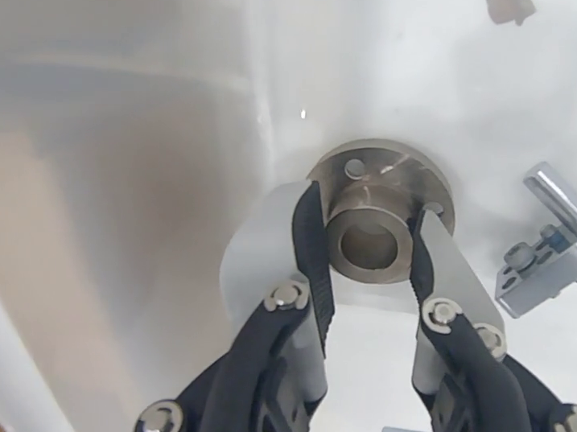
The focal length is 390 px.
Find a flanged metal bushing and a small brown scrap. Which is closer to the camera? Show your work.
Flanged metal bushing: at (393, 170), depth ≈ 12.5 cm
Small brown scrap: at (507, 2), depth ≈ 10.5 cm
Depths: 10.5 < 12.5
Closer to the camera: small brown scrap
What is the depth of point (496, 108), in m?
0.119
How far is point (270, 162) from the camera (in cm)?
13.7
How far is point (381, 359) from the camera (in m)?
0.183
